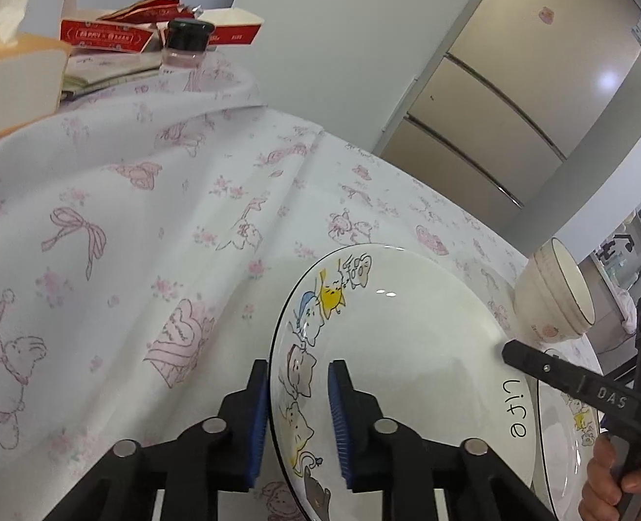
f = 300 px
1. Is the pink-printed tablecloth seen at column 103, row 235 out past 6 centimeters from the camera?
Yes.
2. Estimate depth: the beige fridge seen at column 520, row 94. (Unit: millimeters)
Approx. 639 millimeters.
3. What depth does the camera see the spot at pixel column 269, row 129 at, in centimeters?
Approx. 30.1 centimeters.
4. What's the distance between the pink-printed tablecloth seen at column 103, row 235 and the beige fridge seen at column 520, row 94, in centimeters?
Approx. 100.0 centimeters.
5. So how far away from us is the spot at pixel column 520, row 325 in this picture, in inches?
Approx. 11.6 inches.
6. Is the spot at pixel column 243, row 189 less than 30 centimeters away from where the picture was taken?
Yes.
